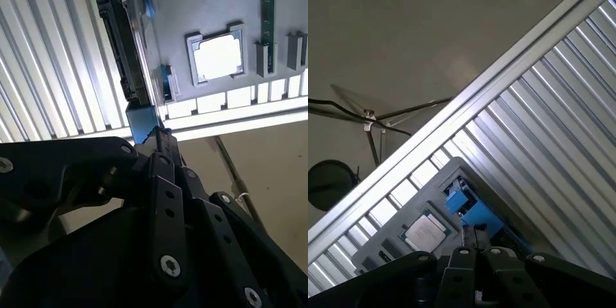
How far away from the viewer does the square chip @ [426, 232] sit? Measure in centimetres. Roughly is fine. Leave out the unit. 32
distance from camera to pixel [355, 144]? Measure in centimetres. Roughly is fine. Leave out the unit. 113
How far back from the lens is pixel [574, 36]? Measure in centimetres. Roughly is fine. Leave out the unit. 35
